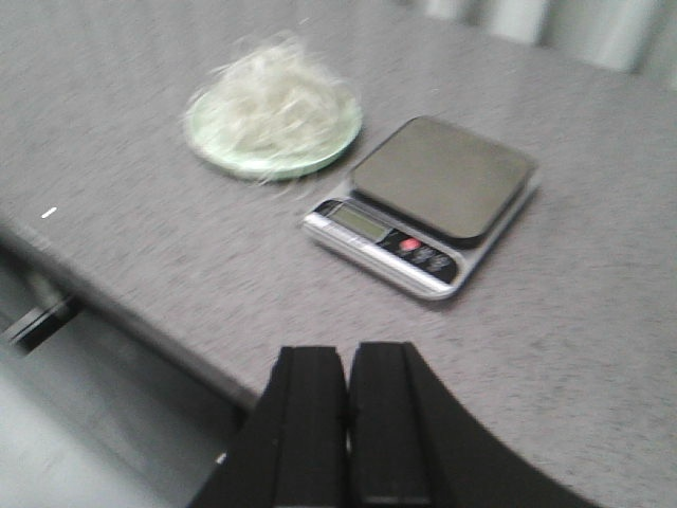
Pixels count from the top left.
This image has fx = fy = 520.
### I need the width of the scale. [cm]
14.2 cm

